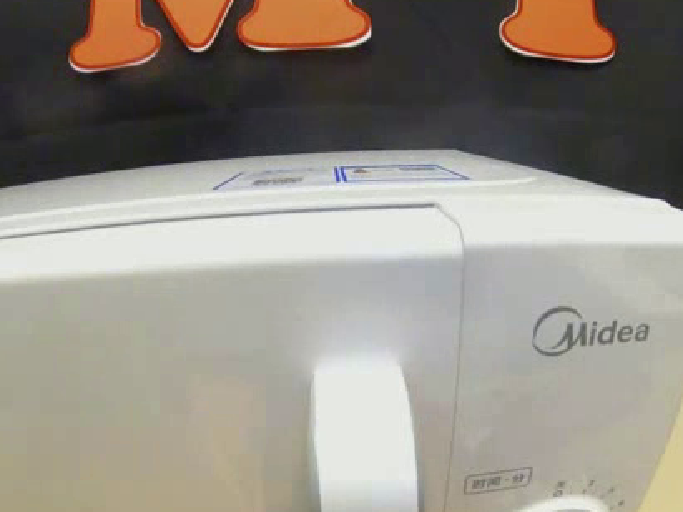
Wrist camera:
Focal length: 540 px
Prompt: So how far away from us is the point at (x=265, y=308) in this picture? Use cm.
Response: 11 cm

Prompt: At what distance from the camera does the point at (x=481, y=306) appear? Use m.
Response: 0.11 m

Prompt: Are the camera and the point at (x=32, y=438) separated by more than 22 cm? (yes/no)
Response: no

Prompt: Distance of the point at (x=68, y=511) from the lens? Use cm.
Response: 12 cm

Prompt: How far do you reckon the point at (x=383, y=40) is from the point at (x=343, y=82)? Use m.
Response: 0.07 m

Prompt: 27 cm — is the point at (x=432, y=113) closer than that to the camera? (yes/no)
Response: no

